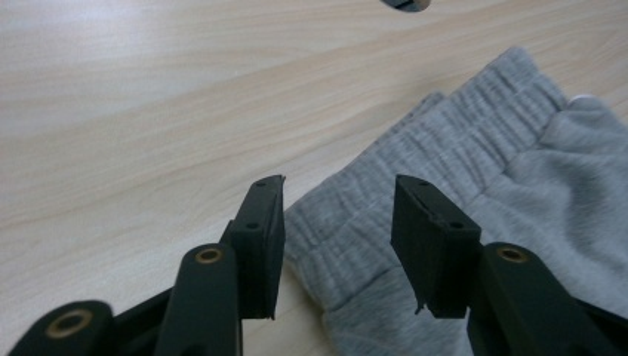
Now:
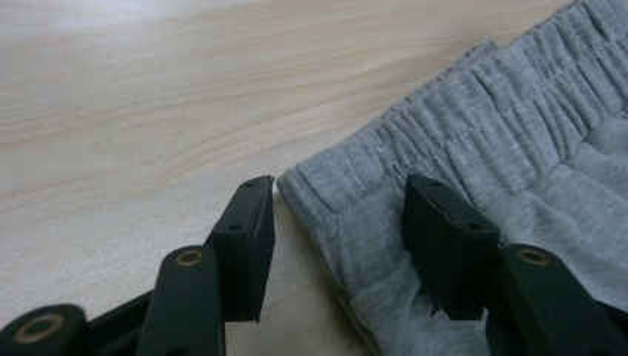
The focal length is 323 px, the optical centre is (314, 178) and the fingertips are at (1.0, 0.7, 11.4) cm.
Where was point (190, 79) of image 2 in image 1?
[204, 143]
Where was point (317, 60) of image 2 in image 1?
[303, 115]
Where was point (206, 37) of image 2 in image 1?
[213, 106]
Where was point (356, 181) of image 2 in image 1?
[346, 205]
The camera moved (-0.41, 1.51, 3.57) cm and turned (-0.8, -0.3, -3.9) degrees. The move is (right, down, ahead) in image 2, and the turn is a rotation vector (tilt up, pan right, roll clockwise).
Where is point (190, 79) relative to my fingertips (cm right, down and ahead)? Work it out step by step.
In image 1: (204, 143)
Lens distortion: small
Without the rotation = (204, 143) rotated by (0.8, 0.3, 3.9) degrees = (208, 131)
Disparity in y = 131 − 79 = 52 px
Pixels from centre = 131 − 178 = -47 px
Depth = (focal length × move down − pixels from centre × move ahead) ÷ disparity = (323 × 1.51 − (-47) × 3.57) ÷ 52 = (487.73 − (-167.79)) ÷ 52 = 655.52 ÷ 52 = 12.6 cm
Right of the camera = (x − centre x) × depth ÷ focal length = (190 − 314) × 12.6 ÷ 323 = -4.8 cm
Down from the camera = (y − centre y) × depth ÷ focal length = (79 − 178) × 12.6 ÷ 323 = -3.9 cm
Offset = (right, down, depth) − fingertips = (-4.8, -3.9, 12.6) − (1.0, 0.7, 11.4) = (-5.8, -4.6, 1.2) cm
Would the fingertips close on that exact spot? no
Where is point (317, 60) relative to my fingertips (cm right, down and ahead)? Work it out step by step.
In image 1: (303, 115)
Lens distortion: small
Without the rotation = (303, 115) rotated by (0.8, 0.3, 3.9) degrees = (309, 110)
Disparity in y = 110 − 60 = 50 px
Pixels from centre = 110 − 178 = -68 px
Depth = (focal length × move down − pixels from centre × move ahead) ÷ disparity = (323 × 1.51 − (-68) × 3.57) ÷ 50 = (487.73 − (-242.76)) ÷ 50 = 730.49 ÷ 50 = 14.6 cm
Right of the camera = (x − centre x) × depth ÷ focal length = (317 − 314) × 14.6 ÷ 323 = 0.1 cm
Down from the camera = (y − centre y) × depth ÷ focal length = (60 − 178) × 14.6 ÷ 323 = -5.3 cm
Offset = (right, down, depth) − fingertips = (0.1, -5.3, 14.6) − (1.0, 0.7, 11.4) = (-0.9, -6.0, 3.2) cm
Would the fingertips close on that exact spot? no
